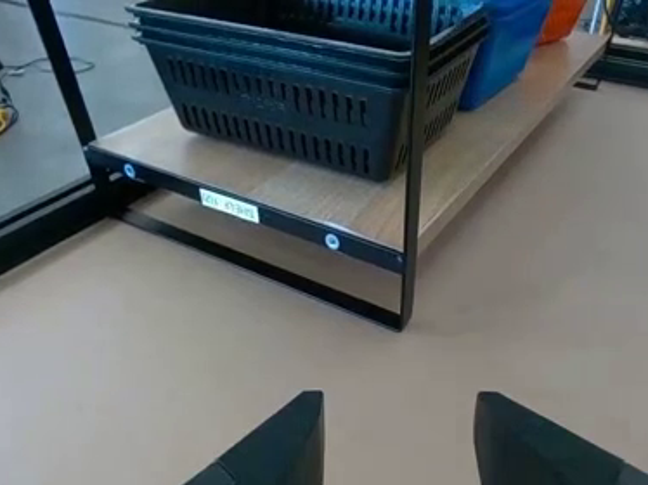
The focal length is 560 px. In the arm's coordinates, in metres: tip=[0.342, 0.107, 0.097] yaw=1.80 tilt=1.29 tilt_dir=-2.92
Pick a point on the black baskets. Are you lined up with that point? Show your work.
Black baskets: pixel (293, 80)
Going straight down, the gripper lands: below the image
Error right in the image ≈ -0.038 m
Error up in the image ≈ 0.197 m
Image right, in the arm's axes = (cos(yaw), sin(yaw)) = (cos(1.80), sin(1.80)) = (-0.227, 0.974)
Image up, in the arm's axes = (-sin(yaw), cos(yaw)) = (-0.974, -0.227)
Move = error right · image right + error up · image up = -0.038 · (-0.227, 0.974) + 0.197 · (-0.974, -0.227) = (-0.183, -0.082) m
Target = tip + move = (0.342, 0.107) + (-0.183, -0.082) = (0.159, 0.025) m
Distance to move = √((-0.183)² + (-0.082)²) = 0.201 m
Lined up (within 0.02 m)? 0.201 ≥ 0.02, so no
